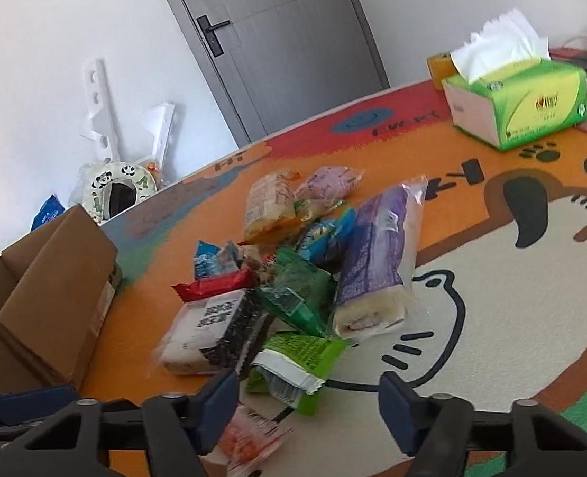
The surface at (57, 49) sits 1.594m from the camera.
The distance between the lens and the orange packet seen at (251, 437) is 0.169m.
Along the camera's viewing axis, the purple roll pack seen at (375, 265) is 0.212m out.
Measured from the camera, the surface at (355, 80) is 1.952m away.
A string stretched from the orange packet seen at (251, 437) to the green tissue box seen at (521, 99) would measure 0.340m.
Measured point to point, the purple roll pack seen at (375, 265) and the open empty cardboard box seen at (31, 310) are 0.251m apart.
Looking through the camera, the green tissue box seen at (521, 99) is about 0.298m away.
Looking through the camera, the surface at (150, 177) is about 1.703m away.
